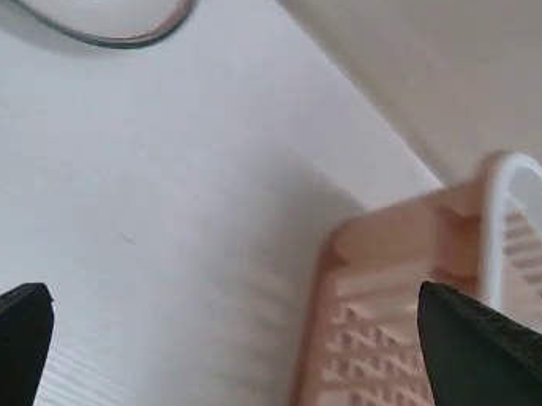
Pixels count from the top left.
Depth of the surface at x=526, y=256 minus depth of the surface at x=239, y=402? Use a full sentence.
From the viewpoint, the surface at x=526, y=256 is farther than the surface at x=239, y=402 by approximately 144 millimetres.
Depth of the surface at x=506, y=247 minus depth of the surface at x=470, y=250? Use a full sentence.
From the viewpoint, the surface at x=506, y=247 is farther than the surface at x=470, y=250 by approximately 178 millimetres.
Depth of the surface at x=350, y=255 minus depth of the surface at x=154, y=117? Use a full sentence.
From the viewpoint, the surface at x=350, y=255 is farther than the surface at x=154, y=117 by approximately 70 millimetres.
